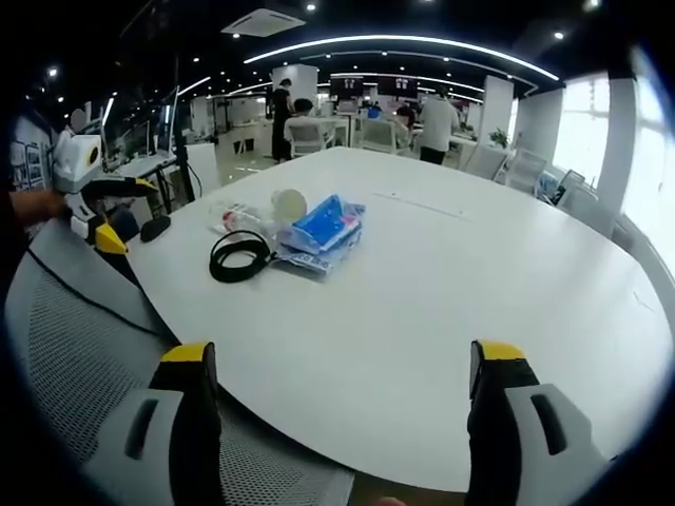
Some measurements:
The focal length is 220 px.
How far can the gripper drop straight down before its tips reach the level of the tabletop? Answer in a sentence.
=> The tips are 4.4 in up.
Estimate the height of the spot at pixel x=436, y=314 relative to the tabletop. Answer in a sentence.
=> Its height is 0.0 in.
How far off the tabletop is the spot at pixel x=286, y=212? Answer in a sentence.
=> It's 1.1 in up.
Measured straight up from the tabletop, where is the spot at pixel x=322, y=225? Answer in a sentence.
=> It's 1.5 in up.
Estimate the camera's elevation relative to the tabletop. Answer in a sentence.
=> It's 9.1 in up.
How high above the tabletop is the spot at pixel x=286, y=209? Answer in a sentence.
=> Its height is 1.4 in.
